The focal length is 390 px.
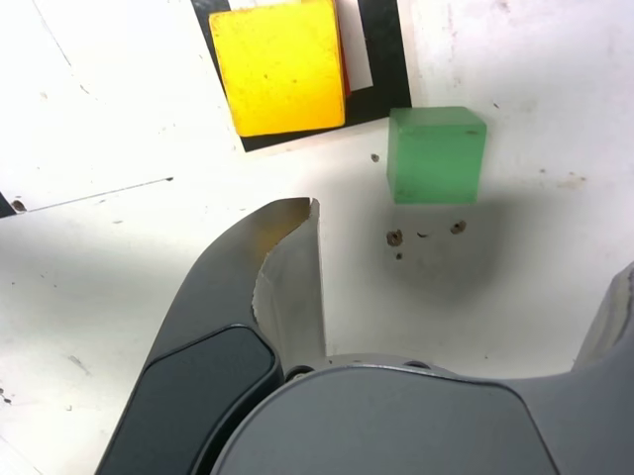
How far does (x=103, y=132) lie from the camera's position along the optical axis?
22.8cm

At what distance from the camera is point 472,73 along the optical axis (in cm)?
19.9

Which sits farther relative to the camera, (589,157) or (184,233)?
(184,233)

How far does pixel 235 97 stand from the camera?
134mm

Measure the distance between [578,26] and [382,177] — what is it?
11.8cm

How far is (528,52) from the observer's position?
19.2 centimetres

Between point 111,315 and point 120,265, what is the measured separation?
52 mm

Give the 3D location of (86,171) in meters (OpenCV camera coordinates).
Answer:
(-0.143, -0.042, 0.241)

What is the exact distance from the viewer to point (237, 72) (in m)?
0.130

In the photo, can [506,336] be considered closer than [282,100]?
No

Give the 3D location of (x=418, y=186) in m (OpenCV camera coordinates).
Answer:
(0.051, -0.025, 0.188)

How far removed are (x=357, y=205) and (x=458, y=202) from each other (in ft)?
0.219

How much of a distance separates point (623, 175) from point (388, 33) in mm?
158

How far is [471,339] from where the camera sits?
0.291 meters

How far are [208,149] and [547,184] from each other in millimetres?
201

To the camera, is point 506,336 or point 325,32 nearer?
point 325,32

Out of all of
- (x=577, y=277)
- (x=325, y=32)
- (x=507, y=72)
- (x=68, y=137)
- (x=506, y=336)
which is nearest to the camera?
(x=325, y=32)

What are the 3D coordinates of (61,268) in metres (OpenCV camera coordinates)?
(-0.186, 0.023, 0.283)

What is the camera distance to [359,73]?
202 mm

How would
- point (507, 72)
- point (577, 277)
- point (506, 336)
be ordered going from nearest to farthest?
1. point (507, 72)
2. point (577, 277)
3. point (506, 336)

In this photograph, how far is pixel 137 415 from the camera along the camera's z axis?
0.062m

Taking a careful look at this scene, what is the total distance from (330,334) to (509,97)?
0.652 feet

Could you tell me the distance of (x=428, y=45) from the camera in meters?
0.193
